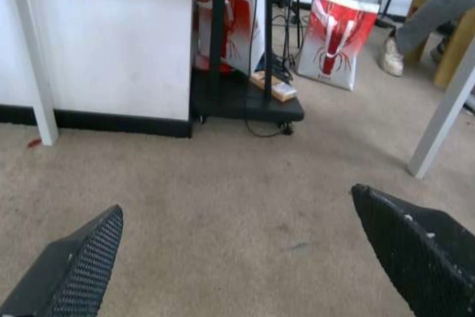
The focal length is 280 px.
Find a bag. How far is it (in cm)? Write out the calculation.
Location: (341, 24)
Opposite edges: (306, 31), (362, 46)
Apparent size = sqrt((362 - 306)^2 + (46 - 31)^2) = 58 px
Real size ≈ 26.0 cm
Distance from the camera = focal length * real size / apparent size = 280 * 26.0 / 58 = 125.5 cm
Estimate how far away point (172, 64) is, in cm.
82.6
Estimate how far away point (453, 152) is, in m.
1.098
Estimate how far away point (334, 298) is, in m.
0.590
